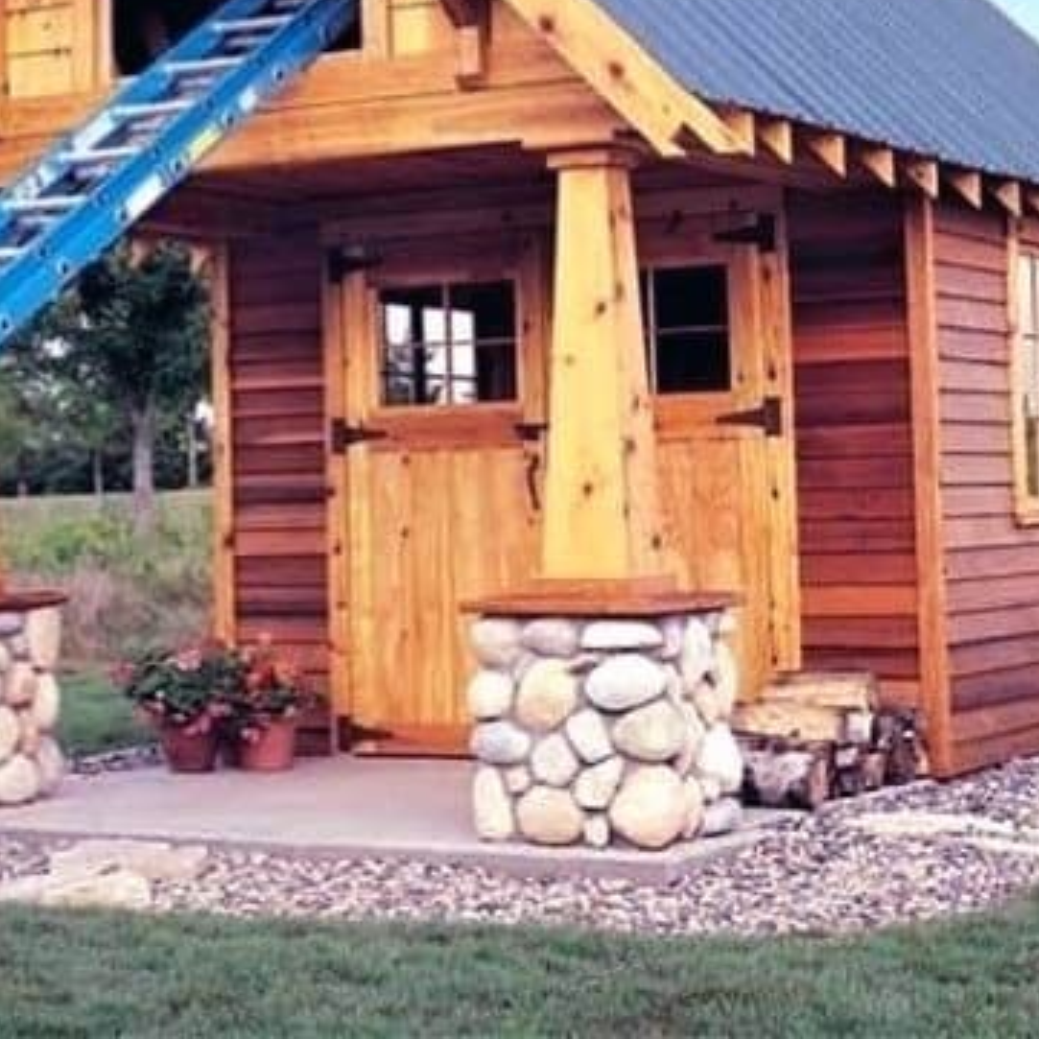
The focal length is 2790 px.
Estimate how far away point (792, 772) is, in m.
10.492
